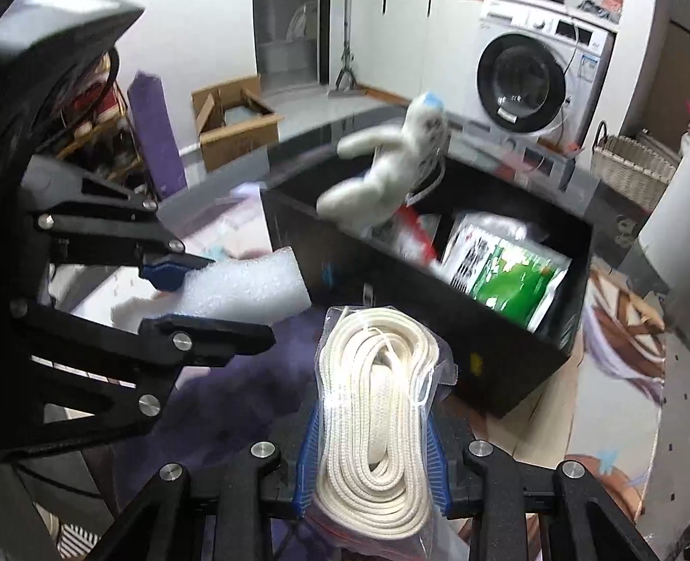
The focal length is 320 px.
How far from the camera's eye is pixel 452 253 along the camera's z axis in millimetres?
183

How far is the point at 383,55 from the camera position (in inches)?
67.52

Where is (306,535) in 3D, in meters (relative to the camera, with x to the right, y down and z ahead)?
(-0.021, 0.119, 0.113)

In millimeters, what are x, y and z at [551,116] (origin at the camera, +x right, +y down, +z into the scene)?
(783, -677, 914)

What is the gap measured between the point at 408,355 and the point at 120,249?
0.122 metres

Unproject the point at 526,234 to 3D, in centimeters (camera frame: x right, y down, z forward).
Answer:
(11.7, -3.3, 18.0)

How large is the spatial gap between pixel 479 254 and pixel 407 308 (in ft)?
0.204

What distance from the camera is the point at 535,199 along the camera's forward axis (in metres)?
0.177

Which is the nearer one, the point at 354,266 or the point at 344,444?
the point at 344,444

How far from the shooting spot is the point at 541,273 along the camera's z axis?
151mm

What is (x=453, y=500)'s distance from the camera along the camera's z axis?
5.8 cm

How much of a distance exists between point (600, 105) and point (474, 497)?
1413 mm

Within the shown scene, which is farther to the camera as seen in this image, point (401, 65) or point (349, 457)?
point (401, 65)

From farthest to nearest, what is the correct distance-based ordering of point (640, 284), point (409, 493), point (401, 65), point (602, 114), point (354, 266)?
1. point (401, 65)
2. point (602, 114)
3. point (640, 284)
4. point (354, 266)
5. point (409, 493)

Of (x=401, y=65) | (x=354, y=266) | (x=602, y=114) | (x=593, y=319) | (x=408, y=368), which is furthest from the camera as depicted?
(x=401, y=65)

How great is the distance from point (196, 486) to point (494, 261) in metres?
0.175

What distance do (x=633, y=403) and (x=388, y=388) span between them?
0.199m

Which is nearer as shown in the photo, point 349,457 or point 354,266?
point 349,457

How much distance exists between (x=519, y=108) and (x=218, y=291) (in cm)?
144.4

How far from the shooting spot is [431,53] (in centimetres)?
141.2

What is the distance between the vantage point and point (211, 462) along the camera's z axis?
0.451 ft

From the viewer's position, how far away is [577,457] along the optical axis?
0.125m

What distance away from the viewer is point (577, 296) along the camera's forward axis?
0.121 meters
